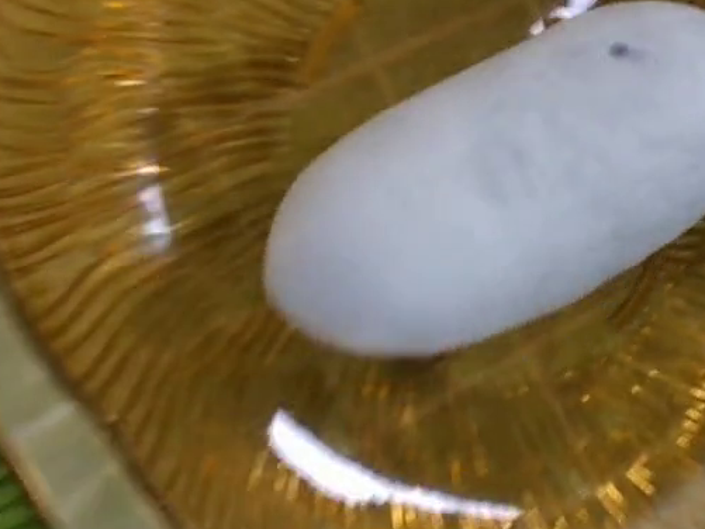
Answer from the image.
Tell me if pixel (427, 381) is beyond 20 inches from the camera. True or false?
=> False.
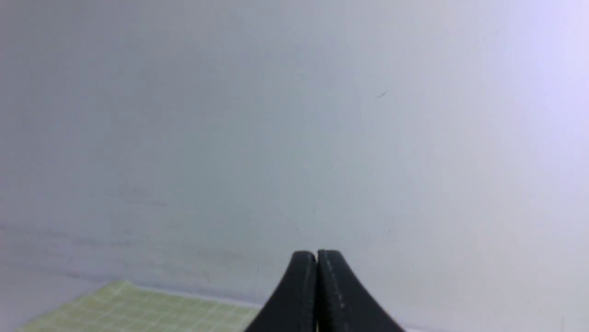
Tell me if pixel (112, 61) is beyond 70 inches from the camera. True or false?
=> False.
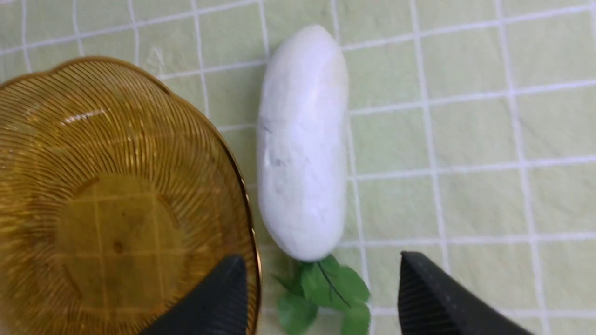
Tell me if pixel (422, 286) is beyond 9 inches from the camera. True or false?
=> False.
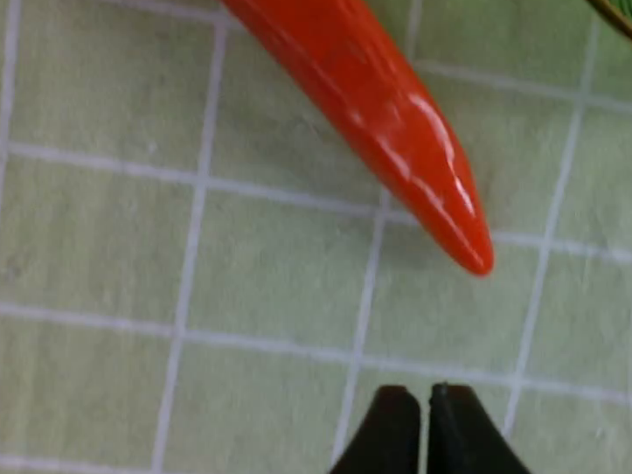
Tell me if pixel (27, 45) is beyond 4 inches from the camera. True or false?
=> True.
